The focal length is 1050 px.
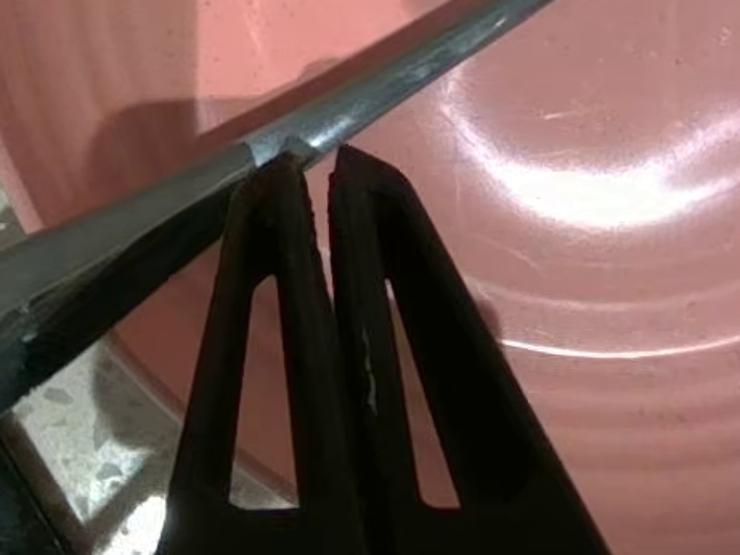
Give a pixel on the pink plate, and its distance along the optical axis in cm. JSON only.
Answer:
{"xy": [639, 300], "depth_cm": 17.0}

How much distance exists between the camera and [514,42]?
0.537 ft

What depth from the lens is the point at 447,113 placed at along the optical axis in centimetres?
16.5

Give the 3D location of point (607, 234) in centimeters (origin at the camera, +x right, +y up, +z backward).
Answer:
(3.5, 0.7, -16.9)

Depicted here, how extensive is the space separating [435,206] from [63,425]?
0.07 metres

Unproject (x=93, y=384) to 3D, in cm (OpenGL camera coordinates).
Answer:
(-4.6, -1.8, -16.8)

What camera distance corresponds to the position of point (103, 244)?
0.13m

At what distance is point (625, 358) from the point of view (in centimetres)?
16.9

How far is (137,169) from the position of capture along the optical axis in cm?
15.5

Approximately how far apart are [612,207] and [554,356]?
2.5 centimetres

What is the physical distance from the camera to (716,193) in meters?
0.17

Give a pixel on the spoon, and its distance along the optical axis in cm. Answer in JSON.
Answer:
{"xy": [411, 58], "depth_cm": 15.3}

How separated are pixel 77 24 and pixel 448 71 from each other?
0.183 feet

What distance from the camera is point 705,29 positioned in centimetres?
16.6

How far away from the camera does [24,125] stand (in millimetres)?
144
